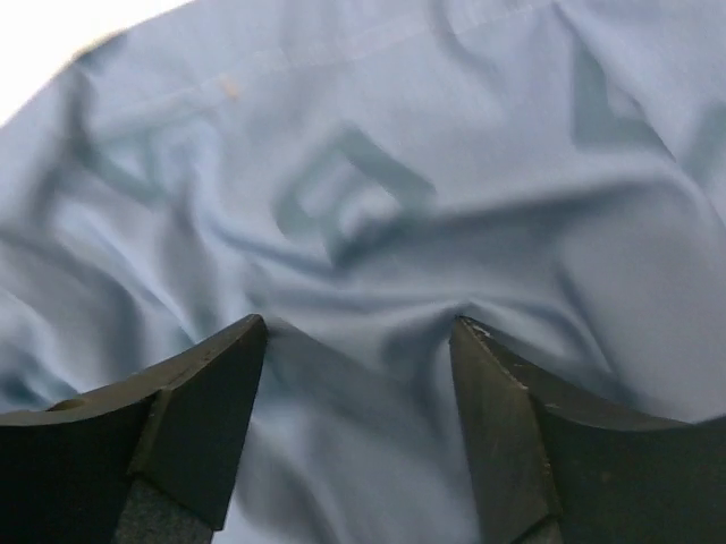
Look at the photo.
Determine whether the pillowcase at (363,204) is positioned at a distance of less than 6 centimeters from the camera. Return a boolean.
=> False
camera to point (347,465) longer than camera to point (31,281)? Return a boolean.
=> False
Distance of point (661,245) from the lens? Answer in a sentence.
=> Point (661,245) has a depth from the camera of 13.1 centimeters.
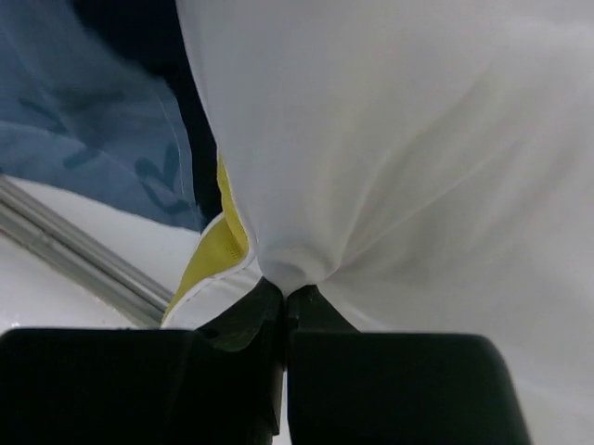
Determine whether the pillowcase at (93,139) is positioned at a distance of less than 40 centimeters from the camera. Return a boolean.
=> True
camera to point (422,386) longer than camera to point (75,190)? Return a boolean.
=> False
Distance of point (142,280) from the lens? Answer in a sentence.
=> Point (142,280) has a depth from the camera of 29.3 centimeters.
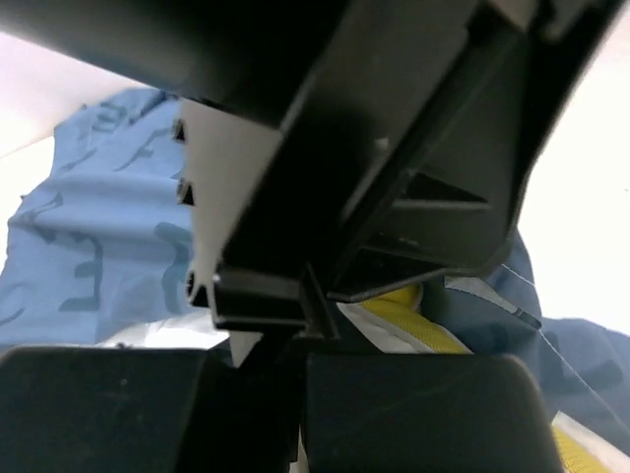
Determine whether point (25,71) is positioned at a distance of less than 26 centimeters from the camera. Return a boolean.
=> False
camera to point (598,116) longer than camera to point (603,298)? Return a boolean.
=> True
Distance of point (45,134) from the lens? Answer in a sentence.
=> Point (45,134) has a depth from the camera of 61.6 centimeters.
